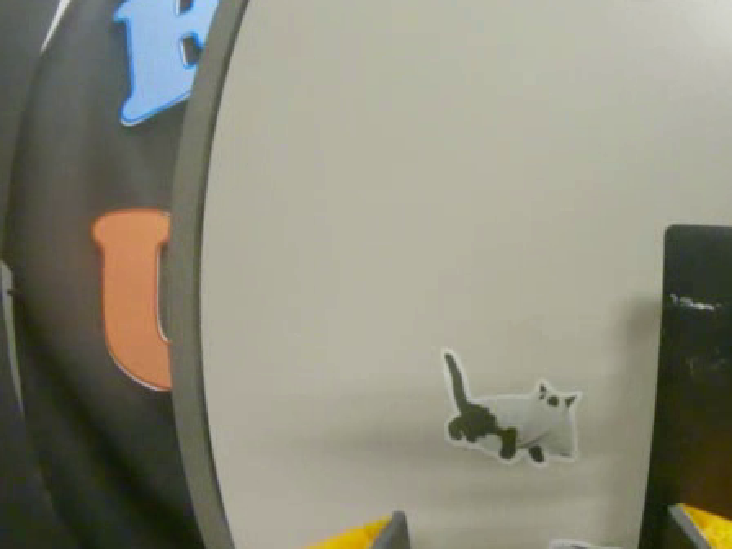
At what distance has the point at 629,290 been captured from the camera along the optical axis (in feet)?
0.59

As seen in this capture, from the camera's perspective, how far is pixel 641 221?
7.07 inches

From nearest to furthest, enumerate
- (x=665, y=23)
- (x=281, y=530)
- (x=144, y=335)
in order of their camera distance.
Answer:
(x=665, y=23), (x=281, y=530), (x=144, y=335)

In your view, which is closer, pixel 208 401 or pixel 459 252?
pixel 459 252

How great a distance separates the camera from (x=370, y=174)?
0.21 m

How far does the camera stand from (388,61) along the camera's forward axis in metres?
0.21

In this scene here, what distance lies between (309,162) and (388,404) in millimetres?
120

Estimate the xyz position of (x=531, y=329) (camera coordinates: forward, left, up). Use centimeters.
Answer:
(19.3, -6.4, -2.4)

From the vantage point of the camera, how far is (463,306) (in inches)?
7.95

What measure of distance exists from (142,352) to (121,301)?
96mm

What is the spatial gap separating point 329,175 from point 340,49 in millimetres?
68

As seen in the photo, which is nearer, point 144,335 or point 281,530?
point 281,530

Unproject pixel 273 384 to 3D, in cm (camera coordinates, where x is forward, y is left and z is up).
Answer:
(22.8, 4.4, -5.4)

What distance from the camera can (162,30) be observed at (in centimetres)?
79.9

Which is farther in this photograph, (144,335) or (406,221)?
(144,335)

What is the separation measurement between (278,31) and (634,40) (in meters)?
0.17

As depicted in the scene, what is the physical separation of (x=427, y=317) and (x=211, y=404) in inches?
4.63

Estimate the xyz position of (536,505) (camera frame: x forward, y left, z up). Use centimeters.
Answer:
(19.2, -6.5, -11.2)

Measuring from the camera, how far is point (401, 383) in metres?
0.21

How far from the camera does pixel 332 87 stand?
0.731 feet

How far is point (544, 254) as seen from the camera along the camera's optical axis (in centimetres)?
19.2

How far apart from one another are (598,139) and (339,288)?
0.413ft

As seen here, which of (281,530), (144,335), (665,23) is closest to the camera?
(665,23)
